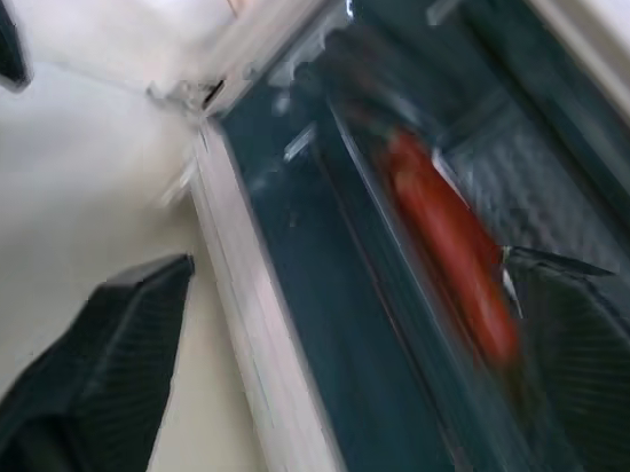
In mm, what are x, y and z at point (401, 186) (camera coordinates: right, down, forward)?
(52, -30, 270)

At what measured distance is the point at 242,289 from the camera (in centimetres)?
21.8

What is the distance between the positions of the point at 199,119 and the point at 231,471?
0.17m

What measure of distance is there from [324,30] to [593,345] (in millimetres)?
199

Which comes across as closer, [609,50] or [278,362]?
[609,50]

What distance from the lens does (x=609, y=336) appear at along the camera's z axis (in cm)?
6.7

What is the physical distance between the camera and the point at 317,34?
226 mm

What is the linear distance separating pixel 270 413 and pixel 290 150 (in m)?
0.15

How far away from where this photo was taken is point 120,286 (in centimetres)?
7.6

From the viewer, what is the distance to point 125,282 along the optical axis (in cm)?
7.8

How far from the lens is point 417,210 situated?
265 mm

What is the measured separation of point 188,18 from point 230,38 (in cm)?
17.9

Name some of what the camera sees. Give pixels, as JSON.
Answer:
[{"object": "sausage", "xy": [456, 252]}]

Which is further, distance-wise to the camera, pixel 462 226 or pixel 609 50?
pixel 462 226

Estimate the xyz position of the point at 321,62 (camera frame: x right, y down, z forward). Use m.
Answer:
(0.003, -0.093, 0.240)

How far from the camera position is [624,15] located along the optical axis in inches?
4.76

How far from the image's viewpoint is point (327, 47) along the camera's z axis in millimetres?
233

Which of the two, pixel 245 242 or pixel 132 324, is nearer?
pixel 132 324
